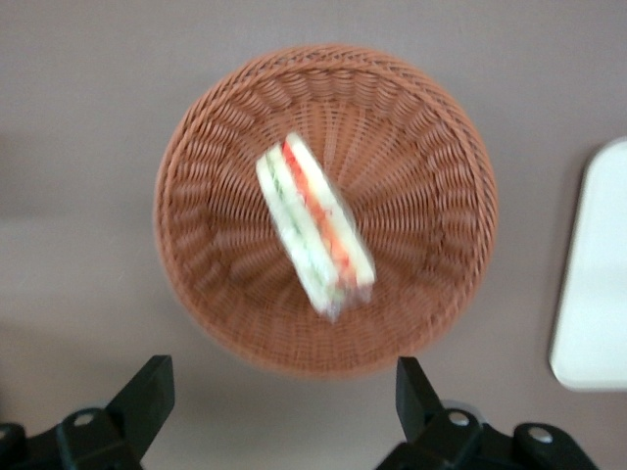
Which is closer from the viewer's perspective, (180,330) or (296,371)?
(296,371)

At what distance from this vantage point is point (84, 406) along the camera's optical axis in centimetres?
44.0

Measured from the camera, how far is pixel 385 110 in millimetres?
332

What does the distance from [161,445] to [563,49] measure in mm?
595

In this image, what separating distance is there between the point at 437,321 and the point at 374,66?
22.7cm

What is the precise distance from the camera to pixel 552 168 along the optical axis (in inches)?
14.40

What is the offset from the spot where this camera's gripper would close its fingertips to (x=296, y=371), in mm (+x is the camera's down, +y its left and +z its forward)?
(74, 7, 200)

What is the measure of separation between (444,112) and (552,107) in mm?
134

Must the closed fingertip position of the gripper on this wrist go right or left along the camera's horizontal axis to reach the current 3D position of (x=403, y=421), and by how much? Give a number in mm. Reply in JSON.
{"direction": "right", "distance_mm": 43}

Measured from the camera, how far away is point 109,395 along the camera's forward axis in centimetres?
43.6

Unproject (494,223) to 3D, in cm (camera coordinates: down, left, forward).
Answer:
(-1.4, -15.1, 32.0)

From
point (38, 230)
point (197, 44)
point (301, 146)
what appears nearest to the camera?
point (301, 146)

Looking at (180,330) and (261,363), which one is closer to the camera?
(261,363)

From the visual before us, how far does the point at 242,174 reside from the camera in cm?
36.1

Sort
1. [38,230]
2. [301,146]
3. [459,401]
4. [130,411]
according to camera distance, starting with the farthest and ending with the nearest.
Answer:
[459,401]
[38,230]
[301,146]
[130,411]

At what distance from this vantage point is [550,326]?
1.348ft

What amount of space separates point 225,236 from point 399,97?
20.4 centimetres

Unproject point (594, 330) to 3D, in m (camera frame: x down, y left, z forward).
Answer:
(0.098, -0.302, 0.410)

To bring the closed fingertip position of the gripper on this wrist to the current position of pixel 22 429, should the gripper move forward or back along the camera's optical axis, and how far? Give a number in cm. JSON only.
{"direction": "back", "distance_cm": 5.2}

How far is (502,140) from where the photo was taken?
35.9 centimetres

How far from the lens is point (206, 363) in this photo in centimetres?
42.4

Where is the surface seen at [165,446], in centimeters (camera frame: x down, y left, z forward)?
(24.8, 18.2, 45.5)

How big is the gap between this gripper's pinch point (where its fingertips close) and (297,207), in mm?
150

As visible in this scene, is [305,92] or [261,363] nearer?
[305,92]

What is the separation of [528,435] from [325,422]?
15.32 inches

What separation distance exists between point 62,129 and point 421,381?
1.280 ft

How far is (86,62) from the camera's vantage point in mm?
341
